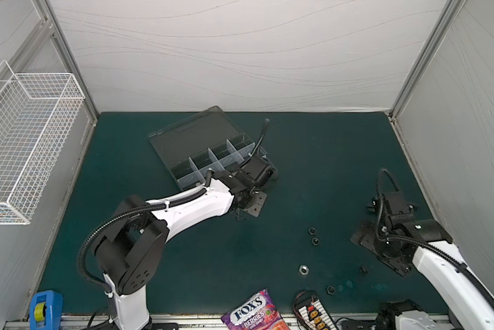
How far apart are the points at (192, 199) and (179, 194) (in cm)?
2.8
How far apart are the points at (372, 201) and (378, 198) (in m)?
0.03
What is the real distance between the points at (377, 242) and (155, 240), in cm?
51.9
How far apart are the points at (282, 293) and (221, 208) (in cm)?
35.3
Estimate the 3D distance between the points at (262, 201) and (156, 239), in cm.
39.9
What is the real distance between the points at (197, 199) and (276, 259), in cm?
43.0
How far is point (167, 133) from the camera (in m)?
1.18
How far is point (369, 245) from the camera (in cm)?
75.1
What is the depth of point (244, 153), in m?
1.08
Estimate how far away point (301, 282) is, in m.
0.85
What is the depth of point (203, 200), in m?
0.57
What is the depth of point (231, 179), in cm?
67.1
